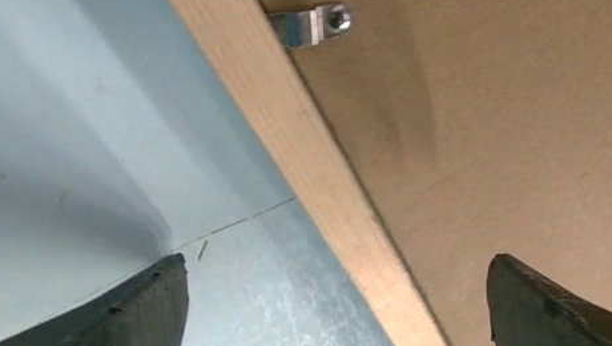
**Camera distance of the spot at pixel 99,141?**
Roughly 5.3 inches

**need distance the spot at pixel 57,92 to the spot at pixel 99,141**
Roughly 0.6 inches

**is the spot at pixel 105,344 closer than 5 inches to the camera
(yes/no)**
Yes

